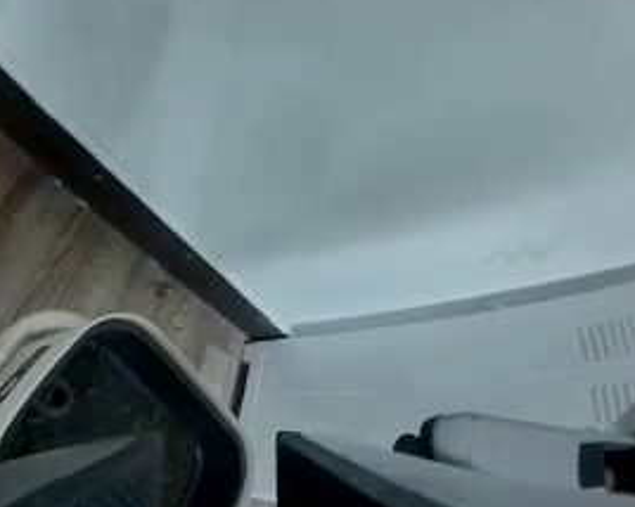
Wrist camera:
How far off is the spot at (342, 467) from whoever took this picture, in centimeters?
The depth is 8 centimeters.
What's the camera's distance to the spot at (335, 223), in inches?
Close to 17 inches.
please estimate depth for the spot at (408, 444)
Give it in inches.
Roughly 6 inches.
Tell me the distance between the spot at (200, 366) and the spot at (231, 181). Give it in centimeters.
roughly 31 centimeters
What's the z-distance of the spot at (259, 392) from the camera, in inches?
Its depth is about 23 inches.
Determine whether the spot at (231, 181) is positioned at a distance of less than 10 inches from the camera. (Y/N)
N.
